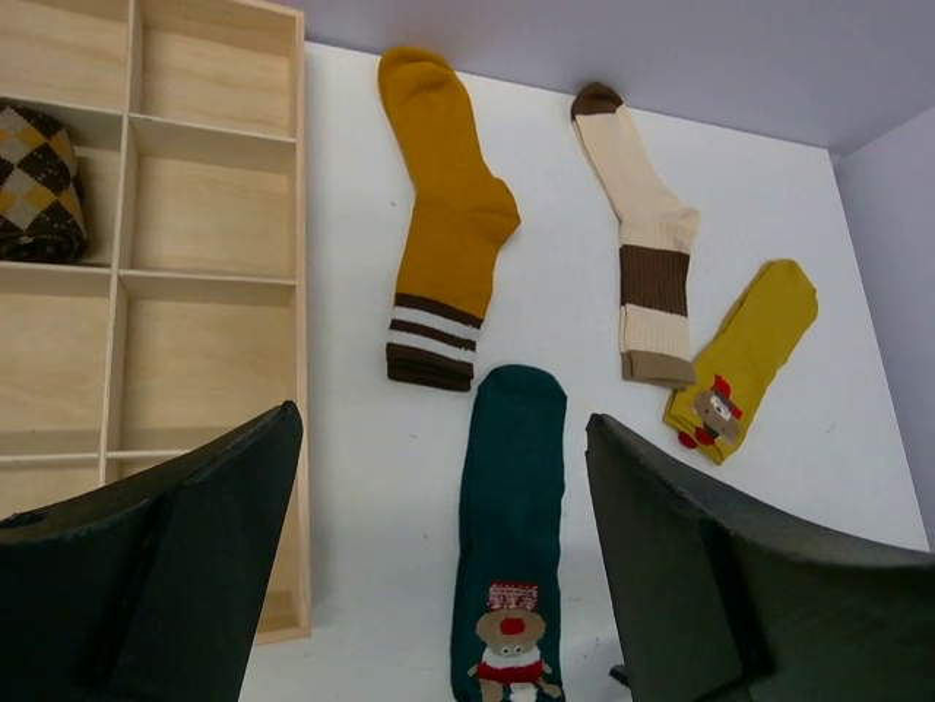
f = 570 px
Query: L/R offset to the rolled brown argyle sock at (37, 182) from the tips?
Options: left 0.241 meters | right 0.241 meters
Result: left 0.241 meters
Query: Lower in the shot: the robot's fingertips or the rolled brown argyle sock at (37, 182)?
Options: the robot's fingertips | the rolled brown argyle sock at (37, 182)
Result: the robot's fingertips
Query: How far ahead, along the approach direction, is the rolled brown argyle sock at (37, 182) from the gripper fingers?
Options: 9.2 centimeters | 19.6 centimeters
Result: 19.6 centimeters
